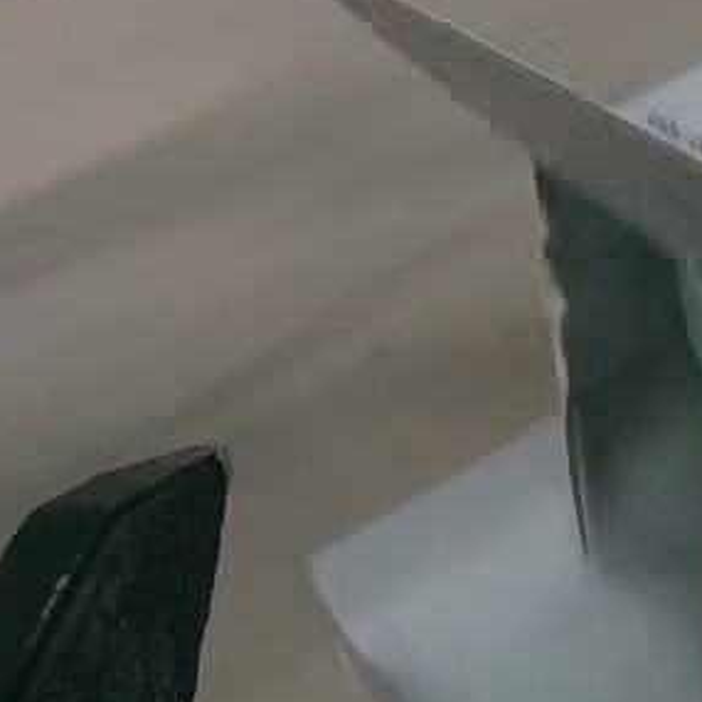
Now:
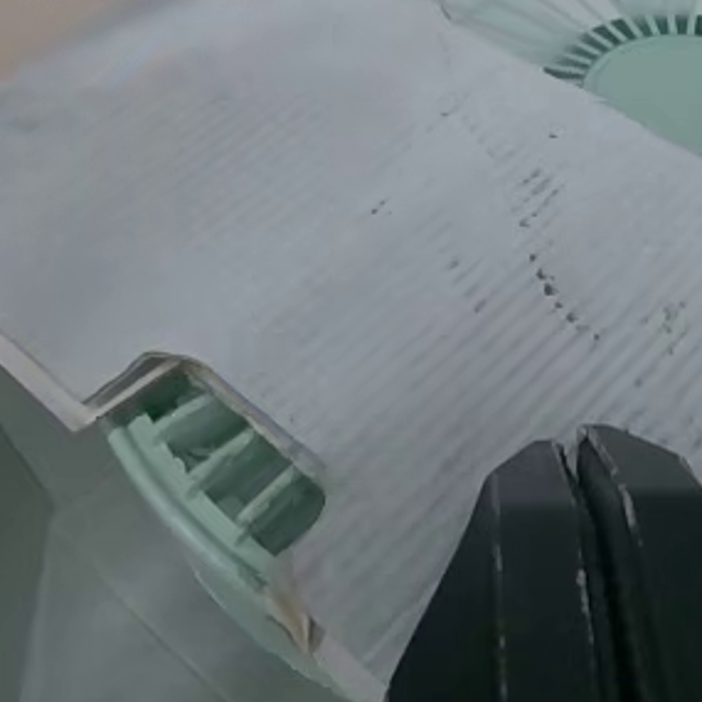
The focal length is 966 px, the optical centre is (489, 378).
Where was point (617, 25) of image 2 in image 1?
out of view
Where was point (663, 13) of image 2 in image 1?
out of view
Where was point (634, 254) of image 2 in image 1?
out of view
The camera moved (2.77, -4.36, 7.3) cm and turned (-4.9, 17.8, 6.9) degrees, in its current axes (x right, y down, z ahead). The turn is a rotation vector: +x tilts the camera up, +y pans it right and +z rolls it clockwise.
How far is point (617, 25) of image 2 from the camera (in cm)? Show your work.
In image 1: out of view, so can't triangulate
Depth by eye ≈ 15.8 cm
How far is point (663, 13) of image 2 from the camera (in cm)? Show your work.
In image 1: out of view, so can't triangulate
Depth by eye ≈ 16.0 cm
